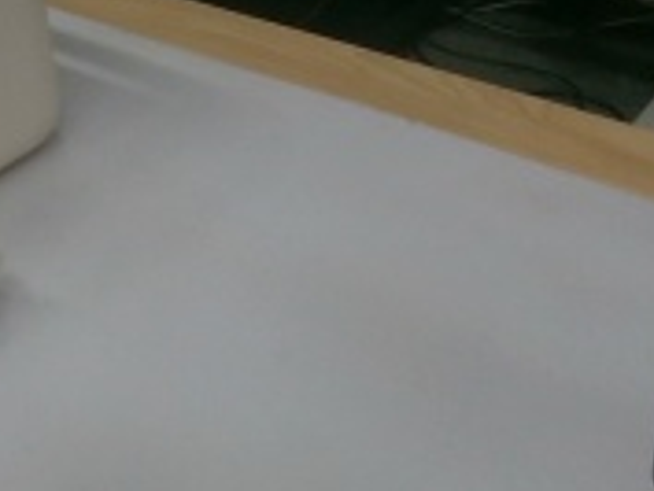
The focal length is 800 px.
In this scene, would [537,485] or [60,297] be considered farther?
[60,297]

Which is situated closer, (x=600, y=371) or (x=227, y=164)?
(x=600, y=371)

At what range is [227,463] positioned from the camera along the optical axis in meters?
0.257

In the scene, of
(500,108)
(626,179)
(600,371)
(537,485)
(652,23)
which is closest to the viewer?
(537,485)

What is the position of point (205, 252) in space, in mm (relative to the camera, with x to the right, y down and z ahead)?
(-52, 3, 339)

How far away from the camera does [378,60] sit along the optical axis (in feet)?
1.735

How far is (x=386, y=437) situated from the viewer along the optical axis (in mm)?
270

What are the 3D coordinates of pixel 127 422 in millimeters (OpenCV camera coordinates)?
(-69, 61, 268)

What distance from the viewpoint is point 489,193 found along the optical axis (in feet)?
1.253

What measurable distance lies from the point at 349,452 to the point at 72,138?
0.756 feet

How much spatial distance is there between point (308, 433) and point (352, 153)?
173 millimetres

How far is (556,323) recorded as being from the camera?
318mm

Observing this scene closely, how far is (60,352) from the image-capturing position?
0.289 meters

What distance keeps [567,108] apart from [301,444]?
0.303m

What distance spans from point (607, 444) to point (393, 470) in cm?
7.3

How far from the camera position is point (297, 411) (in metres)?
0.276

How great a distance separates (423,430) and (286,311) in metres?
0.073

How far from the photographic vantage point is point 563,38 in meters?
2.001

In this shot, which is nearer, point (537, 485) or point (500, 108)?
point (537, 485)

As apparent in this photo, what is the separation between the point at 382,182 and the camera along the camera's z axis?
15.17 inches

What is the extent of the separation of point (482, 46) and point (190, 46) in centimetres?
153.9

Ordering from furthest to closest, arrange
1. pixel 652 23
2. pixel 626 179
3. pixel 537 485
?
pixel 652 23 > pixel 626 179 > pixel 537 485

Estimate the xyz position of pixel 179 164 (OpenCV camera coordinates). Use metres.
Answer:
(-0.073, -0.039, 0.389)
